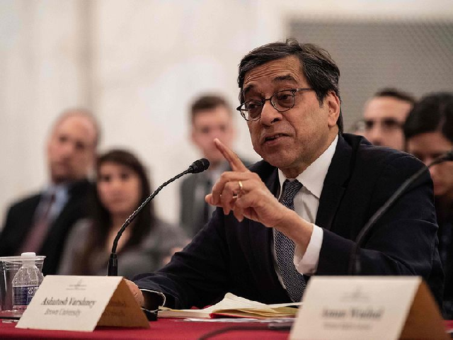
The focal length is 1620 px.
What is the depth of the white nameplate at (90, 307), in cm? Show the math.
Edges: (19, 319), (149, 321)
Physical size ≈ 28.6 cm
Size in the image = √((149 − 19)² + (321 − 319)²) = 130 px
Depth = focal length × physical size / size in the image = 1620 × 28.6 / 130 = 356.4 cm
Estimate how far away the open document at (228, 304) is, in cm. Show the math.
Edges: (160, 308), (299, 307)
Physical size ≈ 34.8 cm
Size in the image = √((299 − 160)² + (308 − 307)²) = 139 px
Depth = focal length × physical size / size in the image = 1620 × 34.8 / 139 = 405.6 cm
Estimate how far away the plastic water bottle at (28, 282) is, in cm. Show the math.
Edges: (34, 252), (17, 310)
Physical size ≈ 15.8 cm
Size in the image = √((34 − 17)² + (310 − 252)²) = 60 px
Depth = focal length × physical size / size in the image = 1620 × 15.8 / 60 = 426.6 cm
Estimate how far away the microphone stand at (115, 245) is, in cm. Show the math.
Edges: (188, 167), (111, 276)
Physical size ≈ 35.3 cm
Size in the image = √((188 − 111)² + (276 − 167)²) = 133 px
Depth = focal length × physical size / size in the image = 1620 × 35.3 / 133 = 430.0 cm
